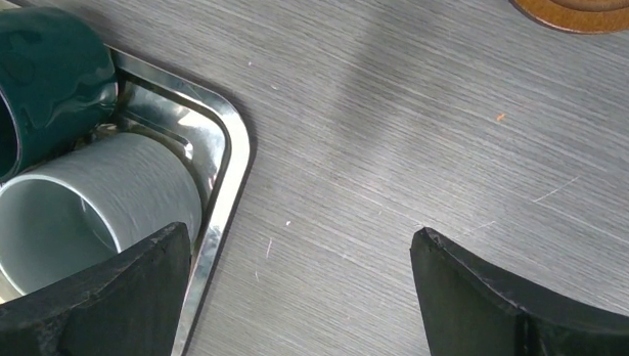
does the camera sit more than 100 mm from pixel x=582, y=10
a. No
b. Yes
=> b.
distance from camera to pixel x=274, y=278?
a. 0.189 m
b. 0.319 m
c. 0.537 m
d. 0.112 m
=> b.
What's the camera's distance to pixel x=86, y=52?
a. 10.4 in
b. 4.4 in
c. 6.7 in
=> a.
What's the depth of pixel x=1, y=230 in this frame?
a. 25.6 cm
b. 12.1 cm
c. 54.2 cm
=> a.
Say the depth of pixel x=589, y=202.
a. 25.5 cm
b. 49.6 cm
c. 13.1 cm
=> a.
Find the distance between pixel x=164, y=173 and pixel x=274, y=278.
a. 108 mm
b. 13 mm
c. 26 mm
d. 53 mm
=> a.
